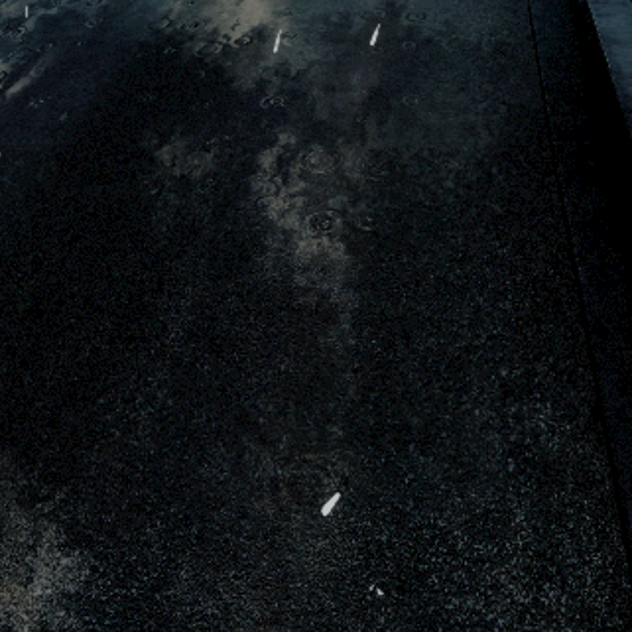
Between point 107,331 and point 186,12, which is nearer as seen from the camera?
point 107,331

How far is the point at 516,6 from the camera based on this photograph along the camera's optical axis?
6236 mm

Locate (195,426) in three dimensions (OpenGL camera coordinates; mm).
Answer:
(-668, -581, -3475)

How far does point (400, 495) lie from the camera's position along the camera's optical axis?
3177 mm

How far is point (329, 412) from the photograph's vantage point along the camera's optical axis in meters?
3.48

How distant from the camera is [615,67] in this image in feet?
15.8

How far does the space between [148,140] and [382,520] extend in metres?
3.79

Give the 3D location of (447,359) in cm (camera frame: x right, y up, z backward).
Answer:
(69, -21, -364)

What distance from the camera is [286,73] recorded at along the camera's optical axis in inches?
231

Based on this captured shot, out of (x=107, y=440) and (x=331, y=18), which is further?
(x=331, y=18)

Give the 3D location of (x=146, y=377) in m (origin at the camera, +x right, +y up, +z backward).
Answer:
(-1.01, -0.35, -3.70)

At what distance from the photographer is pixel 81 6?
7672mm

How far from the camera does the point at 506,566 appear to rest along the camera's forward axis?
296cm

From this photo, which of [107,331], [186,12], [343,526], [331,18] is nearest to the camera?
[343,526]

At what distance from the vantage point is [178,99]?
5773 mm

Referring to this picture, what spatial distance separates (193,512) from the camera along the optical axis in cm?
317

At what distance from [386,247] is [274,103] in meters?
2.14

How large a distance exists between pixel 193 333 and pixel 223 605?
1.54 m

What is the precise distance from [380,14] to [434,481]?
5123mm

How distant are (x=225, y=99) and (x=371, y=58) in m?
1.46

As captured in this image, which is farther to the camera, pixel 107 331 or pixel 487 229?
pixel 487 229

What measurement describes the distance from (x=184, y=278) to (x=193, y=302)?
0.79ft

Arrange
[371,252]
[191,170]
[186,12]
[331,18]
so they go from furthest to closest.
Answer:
[186,12] → [331,18] → [191,170] → [371,252]
